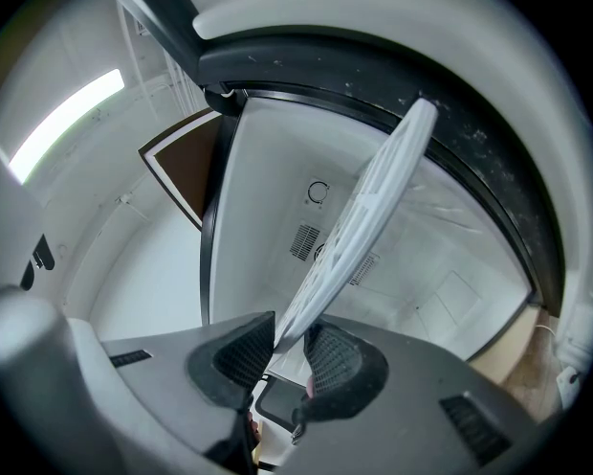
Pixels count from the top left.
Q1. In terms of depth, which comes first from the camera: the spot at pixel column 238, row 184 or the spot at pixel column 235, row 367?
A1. The spot at pixel column 235, row 367.

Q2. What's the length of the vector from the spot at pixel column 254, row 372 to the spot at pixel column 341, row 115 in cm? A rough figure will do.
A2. About 18 centimeters.

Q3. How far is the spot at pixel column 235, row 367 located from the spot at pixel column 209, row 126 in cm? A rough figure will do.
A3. About 17 centimeters.

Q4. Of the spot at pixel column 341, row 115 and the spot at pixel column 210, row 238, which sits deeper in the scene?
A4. The spot at pixel column 210, row 238.

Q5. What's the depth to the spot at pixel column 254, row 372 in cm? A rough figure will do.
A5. About 7 centimeters.

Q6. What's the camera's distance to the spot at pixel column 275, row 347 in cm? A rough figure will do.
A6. About 10 centimeters.

